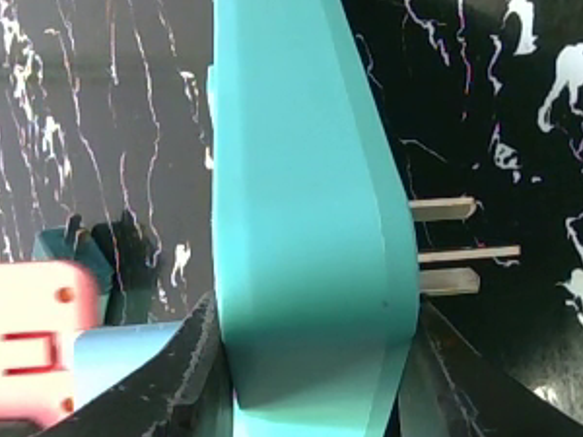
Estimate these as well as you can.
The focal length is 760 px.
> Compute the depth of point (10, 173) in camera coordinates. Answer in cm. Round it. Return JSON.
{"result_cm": 48}
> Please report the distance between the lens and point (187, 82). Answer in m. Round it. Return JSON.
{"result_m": 0.29}
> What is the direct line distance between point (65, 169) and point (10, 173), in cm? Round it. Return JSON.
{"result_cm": 10}
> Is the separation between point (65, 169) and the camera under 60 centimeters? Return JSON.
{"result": true}
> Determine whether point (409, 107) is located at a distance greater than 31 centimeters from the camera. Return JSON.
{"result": false}
